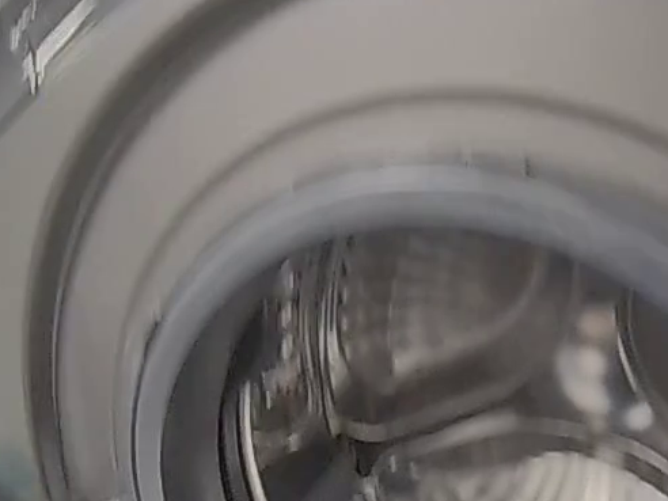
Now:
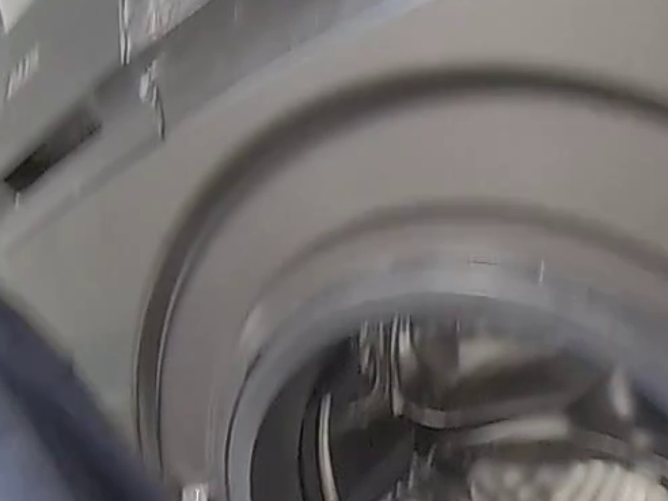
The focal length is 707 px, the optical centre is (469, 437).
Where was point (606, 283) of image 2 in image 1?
[543, 151]
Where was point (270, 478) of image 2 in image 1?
[184, 468]
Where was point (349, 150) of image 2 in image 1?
[238, 62]
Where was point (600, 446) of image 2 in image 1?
[555, 432]
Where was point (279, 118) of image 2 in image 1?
[158, 39]
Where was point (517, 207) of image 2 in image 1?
[432, 85]
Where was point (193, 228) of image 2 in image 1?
[75, 192]
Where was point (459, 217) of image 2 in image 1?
[366, 112]
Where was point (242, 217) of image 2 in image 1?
[127, 169]
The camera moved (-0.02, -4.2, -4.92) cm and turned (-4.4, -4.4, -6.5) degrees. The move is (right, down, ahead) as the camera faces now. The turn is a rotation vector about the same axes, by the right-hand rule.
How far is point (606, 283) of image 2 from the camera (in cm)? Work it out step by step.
Match in image 1: (543, 151)
Lens distortion: too large to triangulate
Depth by eye ≈ 23.8 cm
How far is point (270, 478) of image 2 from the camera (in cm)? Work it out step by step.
Match in image 1: (184, 468)
Lens distortion: too large to triangulate
Depth by eye ≈ 38.9 cm
